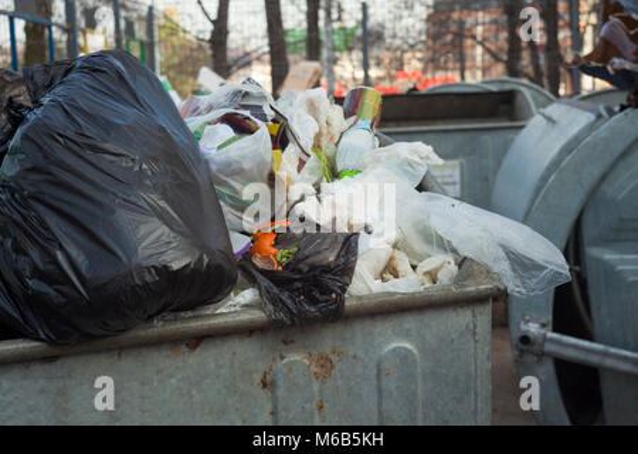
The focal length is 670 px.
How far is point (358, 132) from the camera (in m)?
2.424
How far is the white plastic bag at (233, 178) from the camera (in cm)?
183.4
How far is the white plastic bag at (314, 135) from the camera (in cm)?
235.4
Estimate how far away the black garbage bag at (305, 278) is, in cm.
161.9
